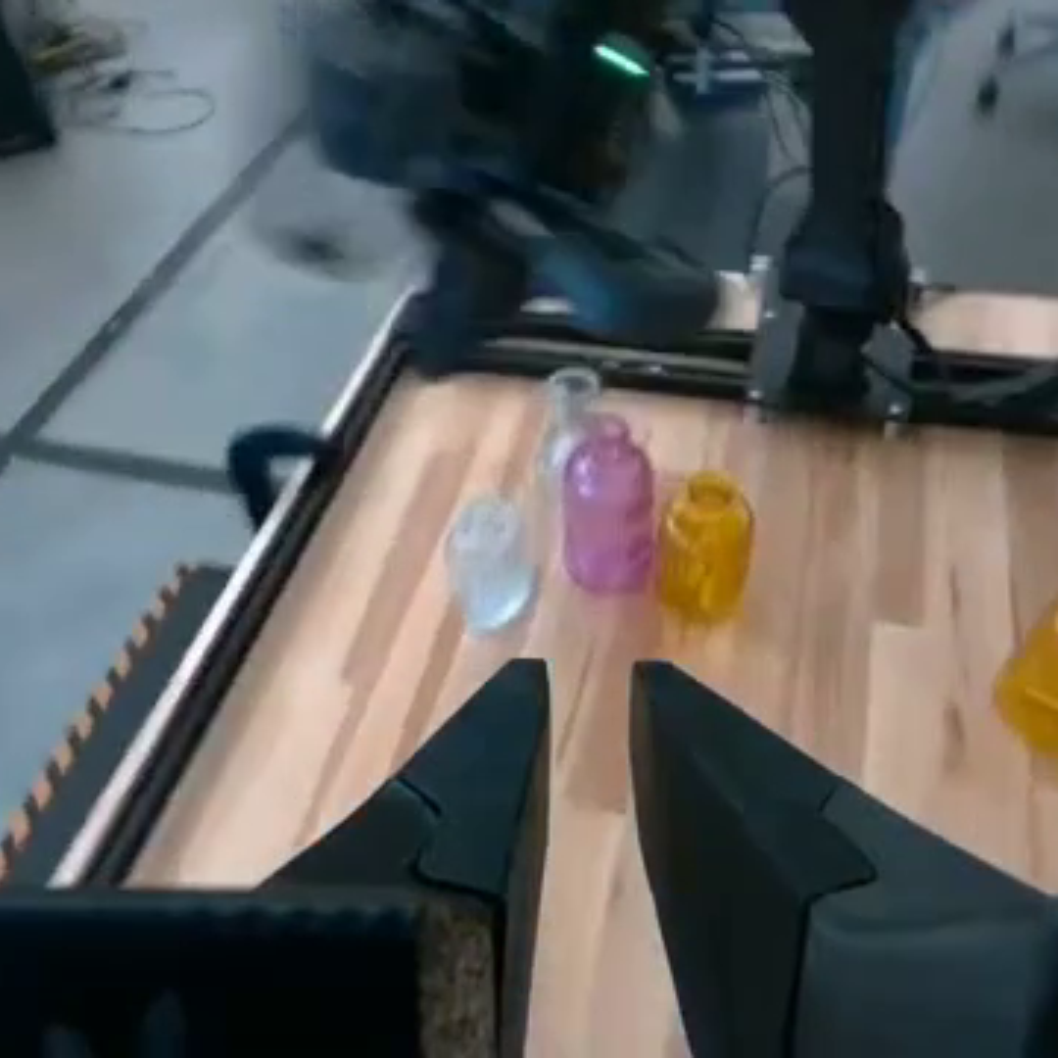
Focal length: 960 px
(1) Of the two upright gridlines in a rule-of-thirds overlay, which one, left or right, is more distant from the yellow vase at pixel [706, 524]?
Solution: Left
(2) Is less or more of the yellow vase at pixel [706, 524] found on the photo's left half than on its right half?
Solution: Less
